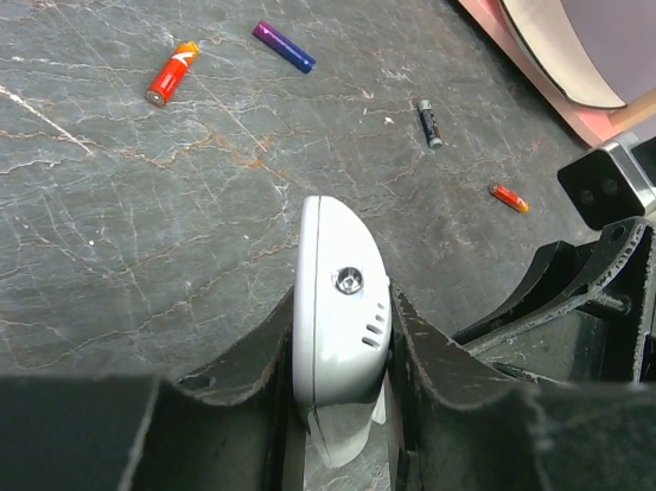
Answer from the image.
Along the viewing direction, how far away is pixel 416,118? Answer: 36.9 cm
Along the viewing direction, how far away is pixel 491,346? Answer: 17.8 cm
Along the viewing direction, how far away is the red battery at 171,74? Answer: 23.3 cm
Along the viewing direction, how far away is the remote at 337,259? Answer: 9.1 cm
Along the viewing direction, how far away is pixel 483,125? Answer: 43.6 cm
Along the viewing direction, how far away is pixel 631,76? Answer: 68.2 cm
